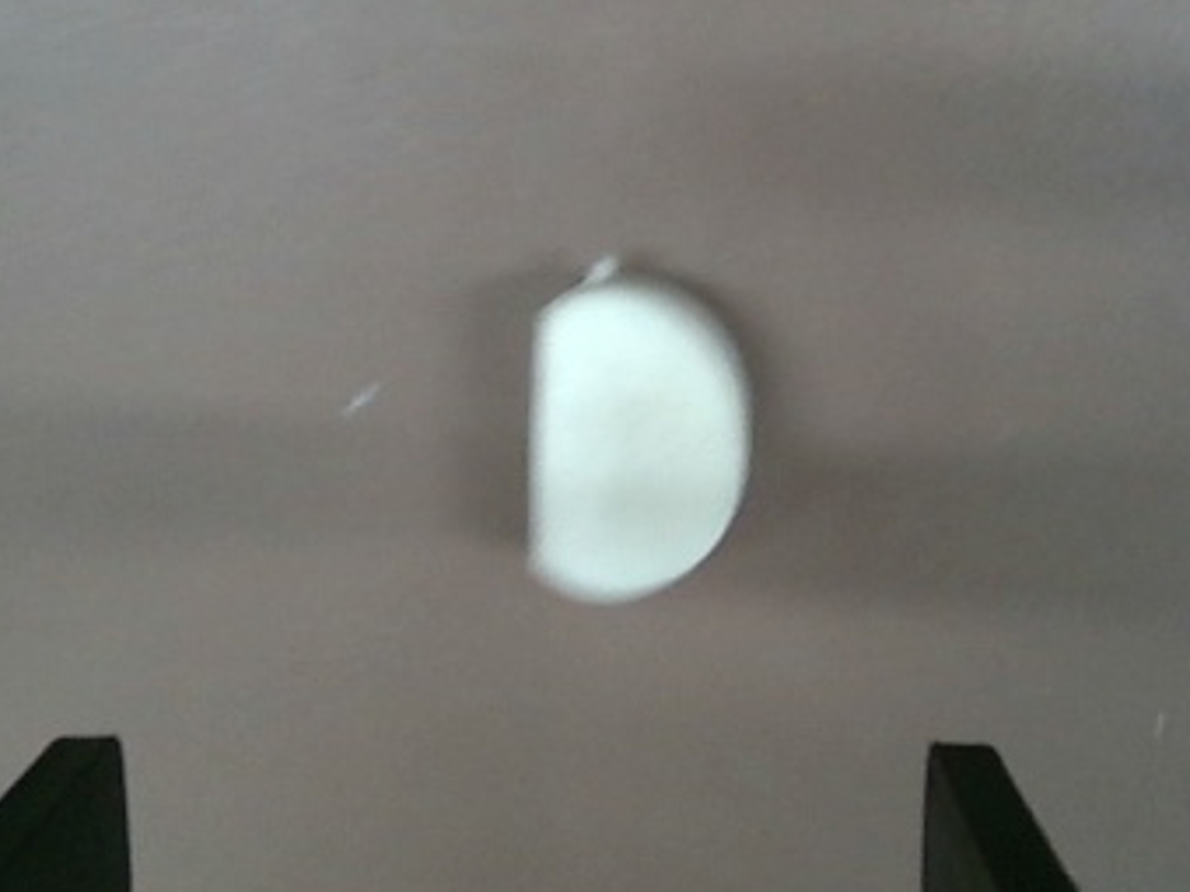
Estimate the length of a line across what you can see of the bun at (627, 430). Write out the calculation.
True size ≈ 4.6 cm
Endpoints: (526, 430), (754, 430)
Size in the image = 754 - 526 = 228 px
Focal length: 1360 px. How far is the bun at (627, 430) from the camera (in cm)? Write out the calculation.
Depth = focal length * true size / size in the image = 1360 * 4.6 / 228 = 27.4 cm
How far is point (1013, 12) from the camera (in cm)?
28.3
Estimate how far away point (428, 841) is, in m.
0.32
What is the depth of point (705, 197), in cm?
29.2
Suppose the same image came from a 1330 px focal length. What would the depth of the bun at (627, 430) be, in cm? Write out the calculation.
Depth = focal length * true size / size in the image = 1330 * 4.6 / 228 = 26.8 cm
